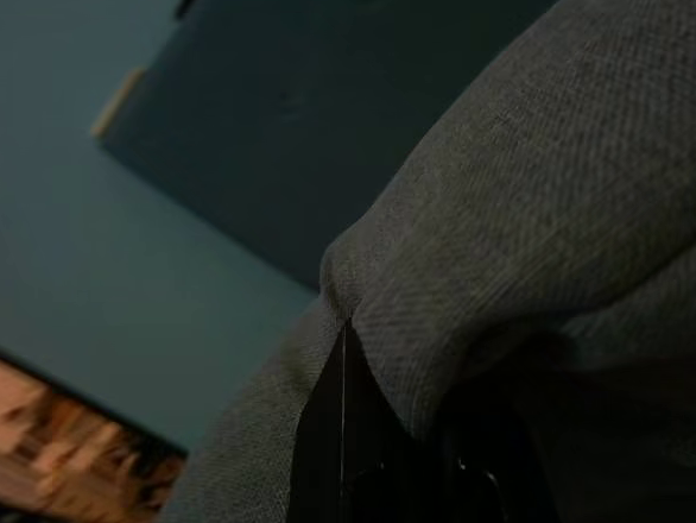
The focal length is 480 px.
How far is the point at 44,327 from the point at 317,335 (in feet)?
2.883

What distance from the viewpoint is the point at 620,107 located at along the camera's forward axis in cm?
6.1

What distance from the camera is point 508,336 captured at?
66 millimetres

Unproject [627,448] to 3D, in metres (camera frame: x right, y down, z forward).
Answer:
(0.052, 0.035, 0.089)

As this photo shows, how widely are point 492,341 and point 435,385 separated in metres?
0.010

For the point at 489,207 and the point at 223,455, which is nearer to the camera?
the point at 489,207

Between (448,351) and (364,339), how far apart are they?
0.016 metres

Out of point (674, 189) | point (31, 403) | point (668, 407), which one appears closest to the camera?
point (674, 189)

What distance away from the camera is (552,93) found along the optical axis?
2.68 inches

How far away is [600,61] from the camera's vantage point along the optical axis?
66mm

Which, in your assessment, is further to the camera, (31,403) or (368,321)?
(31,403)

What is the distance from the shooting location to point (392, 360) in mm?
69

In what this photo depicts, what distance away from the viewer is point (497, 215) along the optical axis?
6.4 centimetres

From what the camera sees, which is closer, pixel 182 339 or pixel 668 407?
pixel 668 407

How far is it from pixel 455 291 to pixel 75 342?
92.6cm

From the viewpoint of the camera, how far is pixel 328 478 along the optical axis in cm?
6.4

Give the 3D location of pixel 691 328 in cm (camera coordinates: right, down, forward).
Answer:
(4.4, 0.9, 6.0)

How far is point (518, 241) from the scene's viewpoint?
0.060 metres

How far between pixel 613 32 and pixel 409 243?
42 mm

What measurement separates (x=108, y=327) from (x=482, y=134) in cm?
89.0

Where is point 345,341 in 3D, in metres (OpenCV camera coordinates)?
(0.000, 0.013, 0.078)

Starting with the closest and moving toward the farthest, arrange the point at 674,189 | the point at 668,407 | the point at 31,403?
the point at 674,189, the point at 668,407, the point at 31,403

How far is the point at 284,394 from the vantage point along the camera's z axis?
115 millimetres
